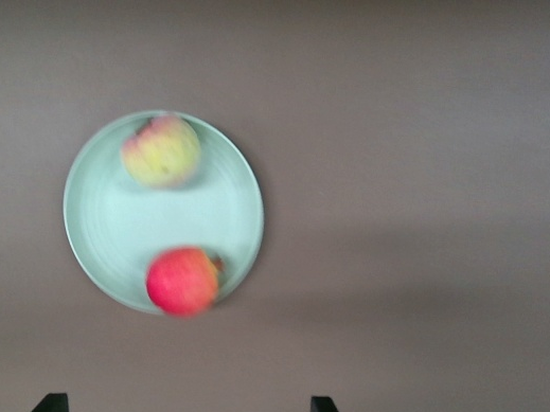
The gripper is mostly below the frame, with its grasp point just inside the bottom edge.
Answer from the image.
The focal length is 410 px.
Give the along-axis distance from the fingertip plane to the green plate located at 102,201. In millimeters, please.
Something like 336mm.
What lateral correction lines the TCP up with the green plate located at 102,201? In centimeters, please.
Roughly 12.7cm left for the green plate located at 102,201.
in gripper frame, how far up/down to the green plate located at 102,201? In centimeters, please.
The up/down move of the end effector in its own frame that lines it up with the green plate located at 102,201 is 8.6cm up.
